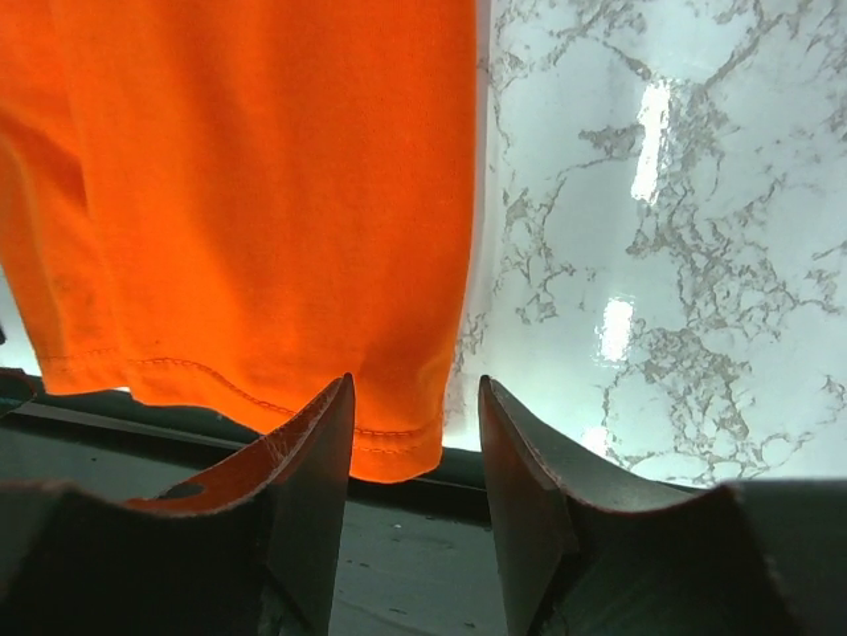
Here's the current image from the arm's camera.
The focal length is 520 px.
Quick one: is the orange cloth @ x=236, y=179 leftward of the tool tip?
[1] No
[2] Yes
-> [2] Yes
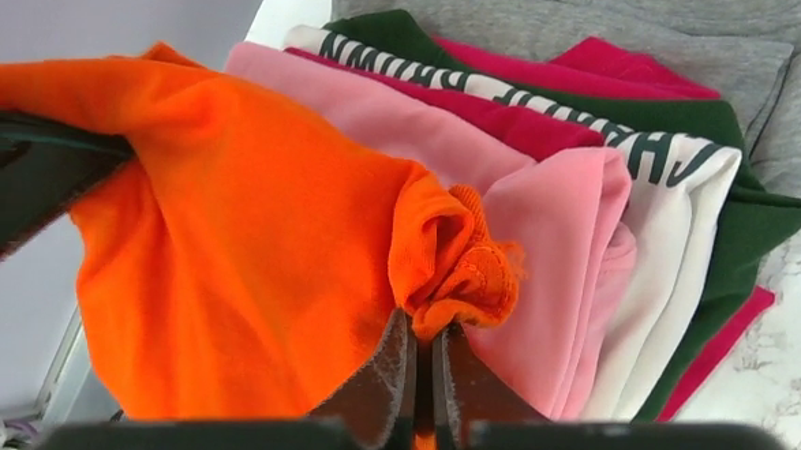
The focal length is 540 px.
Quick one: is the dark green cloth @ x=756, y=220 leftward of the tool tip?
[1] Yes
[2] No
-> [2] No
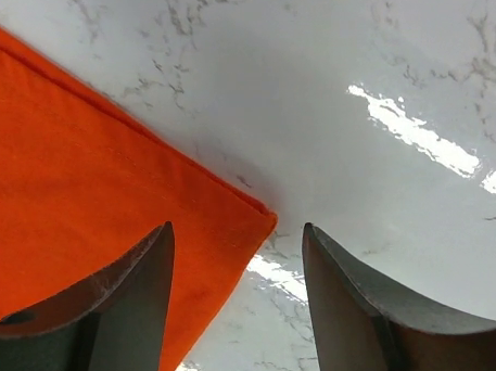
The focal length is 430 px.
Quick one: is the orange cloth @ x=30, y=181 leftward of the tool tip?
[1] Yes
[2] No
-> [1] Yes
